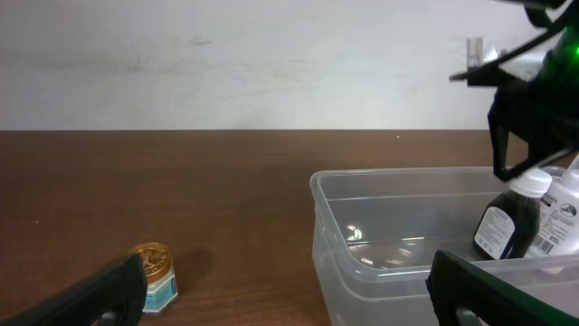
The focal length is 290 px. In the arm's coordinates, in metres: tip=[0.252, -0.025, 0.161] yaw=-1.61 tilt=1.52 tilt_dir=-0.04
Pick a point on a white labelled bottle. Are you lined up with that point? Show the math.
White labelled bottle: at (559, 222)
Spot straight below the gripper: below the picture
Gap right in the picture ≈ 0.292 m
Gap up in the picture ≈ 0.172 m
Picture right, in the arm's axes = (cos(yaw), sin(yaw)) = (cos(-1.61), sin(-1.61)) = (-0.039, -0.999)
Picture up, in the arm's axes = (-sin(yaw), cos(yaw)) = (0.999, -0.039)
Move = gap right × picture right + gap up × picture up = 0.292 × (-0.039, -0.999) + 0.172 × (0.999, -0.039) = (0.160, -0.298) m
New position = tip + move = (0.252, -0.025) + (0.160, -0.298) = (0.412, -0.323) m
Distance to move = √(0.160² + (-0.298)²) = 0.338 m
Lined up (within 0.02 m)? 0.338 ≥ 0.02, so no
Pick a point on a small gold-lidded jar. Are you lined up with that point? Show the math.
Small gold-lidded jar: at (155, 270)
Spot straight below the gripper: below the picture
Gap right in the picture ≈ -0.101 m
Gap up in the picture ≈ 0.100 m
Picture right, in the arm's axes = (cos(yaw), sin(yaw)) = (cos(-1.61), sin(-1.61)) = (-0.039, -0.999)
Picture up, in the arm's axes = (-sin(yaw), cos(yaw)) = (0.999, -0.039)
Move = gap right × picture right + gap up × picture up = -0.101 × (-0.039, -0.999) + 0.100 × (0.999, -0.039) = (0.104, 0.097) m
New position = tip + move = (0.252, -0.025) + (0.104, 0.097) = (0.356, 0.072) m
Distance to move = √(0.104² + 0.097²) = 0.142 m
Lined up (within 0.02 m)? 0.142 ≥ 0.02, so no
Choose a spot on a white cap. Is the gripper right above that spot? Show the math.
White cap: at (532, 183)
Spot straight below the gripper: below the picture
Gap right in the picture ≈ 0.243 m
Gap up in the picture ≈ 0.175 m
Picture right, in the arm's axes = (cos(yaw), sin(yaw)) = (cos(-1.61), sin(-1.61)) = (-0.039, -0.999)
Picture up, in the arm's axes = (-sin(yaw), cos(yaw)) = (0.999, -0.039)
Move = gap right × picture right + gap up × picture up = 0.243 × (-0.039, -0.999) + 0.175 × (0.999, -0.039) = (0.165, -0.250) m
New position = tip + move = (0.252, -0.025) + (0.165, -0.250) = (0.417, -0.275) m
Distance to move = √(0.165² + (-0.250)²) = 0.300 m
Lined up (within 0.02 m)? 0.300 ≥ 0.02, so no
